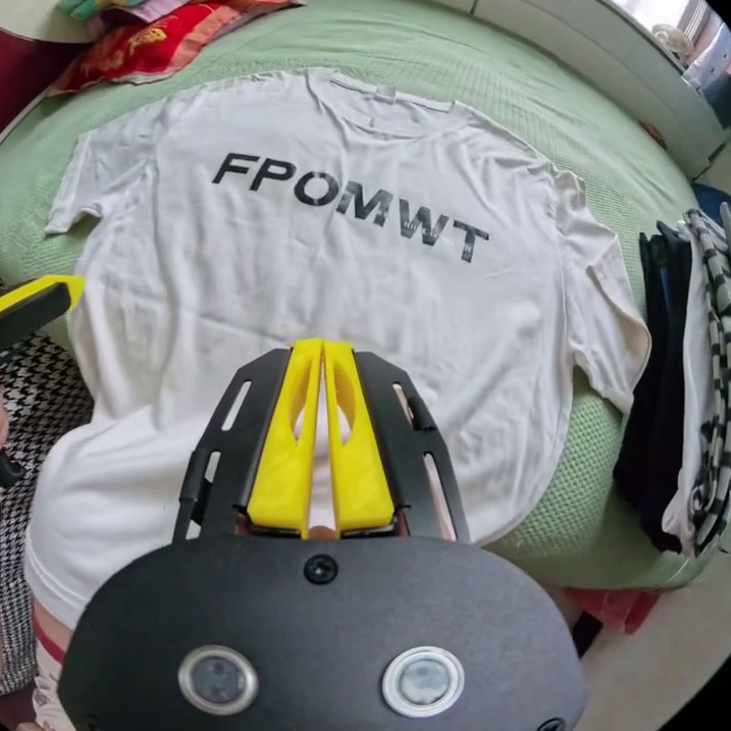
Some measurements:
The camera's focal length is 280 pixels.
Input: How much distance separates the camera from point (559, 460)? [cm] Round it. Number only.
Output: 23
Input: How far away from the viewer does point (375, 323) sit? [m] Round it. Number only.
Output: 0.23
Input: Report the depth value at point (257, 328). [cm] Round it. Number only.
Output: 22
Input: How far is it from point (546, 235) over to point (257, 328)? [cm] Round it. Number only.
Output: 34
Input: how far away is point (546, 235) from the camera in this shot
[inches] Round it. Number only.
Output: 11
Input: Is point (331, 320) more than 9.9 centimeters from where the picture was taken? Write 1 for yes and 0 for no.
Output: 1
